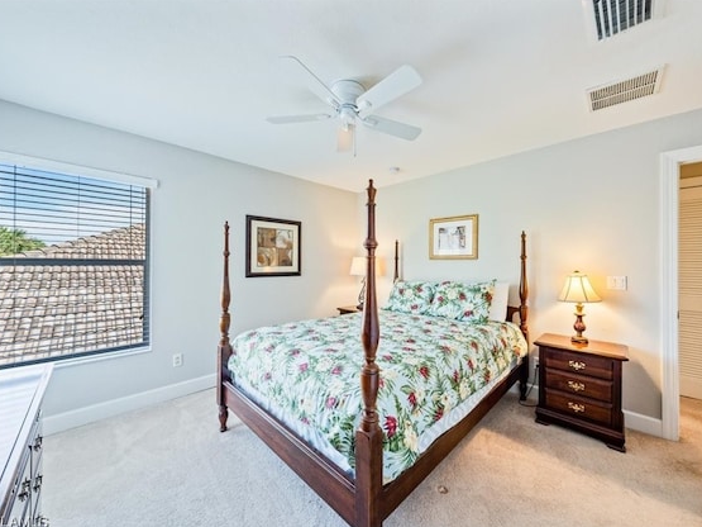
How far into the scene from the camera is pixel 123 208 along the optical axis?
300 cm

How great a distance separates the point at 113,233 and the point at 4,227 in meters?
0.63

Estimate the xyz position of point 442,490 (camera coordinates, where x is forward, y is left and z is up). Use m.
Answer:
(1.87, -0.55, -1.36)

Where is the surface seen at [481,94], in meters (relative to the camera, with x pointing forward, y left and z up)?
(2.12, -0.90, 1.16)

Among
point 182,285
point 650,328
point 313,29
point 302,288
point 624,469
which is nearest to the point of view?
point 313,29

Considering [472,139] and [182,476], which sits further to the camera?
[472,139]

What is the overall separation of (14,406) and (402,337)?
79.2 inches

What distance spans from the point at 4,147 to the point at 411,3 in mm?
3010

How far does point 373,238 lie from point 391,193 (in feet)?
10.7

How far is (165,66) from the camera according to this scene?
6.50 feet

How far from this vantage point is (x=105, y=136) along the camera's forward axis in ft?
9.46

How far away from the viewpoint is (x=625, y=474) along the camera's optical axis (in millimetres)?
1937

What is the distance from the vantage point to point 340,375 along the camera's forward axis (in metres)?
1.70

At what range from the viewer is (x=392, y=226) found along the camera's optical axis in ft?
14.8

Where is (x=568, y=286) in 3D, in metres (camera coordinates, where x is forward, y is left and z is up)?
(2.60, -1.86, -0.20)

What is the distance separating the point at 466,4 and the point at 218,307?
3327mm

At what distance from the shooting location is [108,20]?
164 cm

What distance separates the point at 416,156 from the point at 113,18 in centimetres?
258

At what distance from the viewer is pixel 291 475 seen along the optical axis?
2071mm

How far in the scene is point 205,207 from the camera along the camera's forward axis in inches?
137

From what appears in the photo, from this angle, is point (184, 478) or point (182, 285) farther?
point (182, 285)

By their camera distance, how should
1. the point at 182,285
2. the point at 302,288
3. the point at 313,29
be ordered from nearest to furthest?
the point at 313,29 → the point at 182,285 → the point at 302,288
